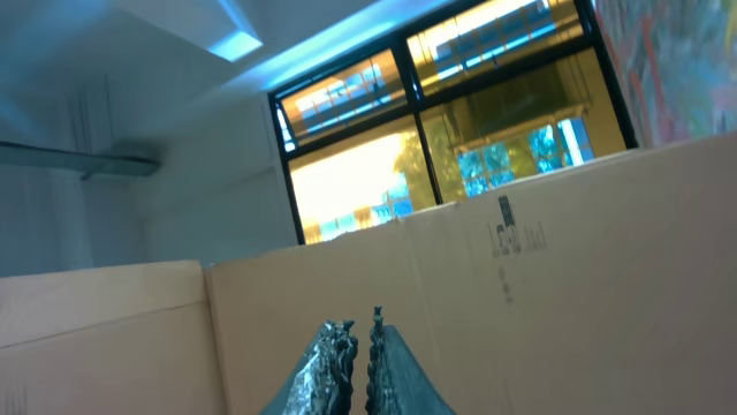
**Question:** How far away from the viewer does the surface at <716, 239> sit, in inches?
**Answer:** about 25.7 inches

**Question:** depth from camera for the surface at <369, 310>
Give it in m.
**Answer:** about 0.950 metres

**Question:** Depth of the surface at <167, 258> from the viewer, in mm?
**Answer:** about 3851 millimetres

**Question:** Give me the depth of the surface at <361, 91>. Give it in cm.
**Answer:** about 313.5 centimetres

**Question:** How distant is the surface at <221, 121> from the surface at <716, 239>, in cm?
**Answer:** about 361.0 centimetres

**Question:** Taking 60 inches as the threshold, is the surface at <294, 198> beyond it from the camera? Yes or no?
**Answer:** yes

